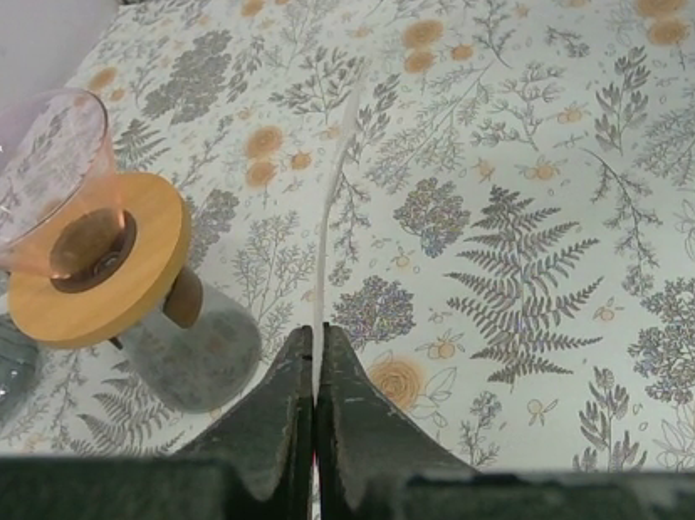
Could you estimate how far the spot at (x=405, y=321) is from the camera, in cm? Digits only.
45.1
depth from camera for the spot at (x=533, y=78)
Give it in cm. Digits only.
54.1
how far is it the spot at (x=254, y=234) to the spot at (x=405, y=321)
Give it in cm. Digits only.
16.6
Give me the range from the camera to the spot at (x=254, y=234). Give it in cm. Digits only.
54.9
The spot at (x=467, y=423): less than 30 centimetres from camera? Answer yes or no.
No
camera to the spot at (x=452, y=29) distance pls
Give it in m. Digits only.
0.614
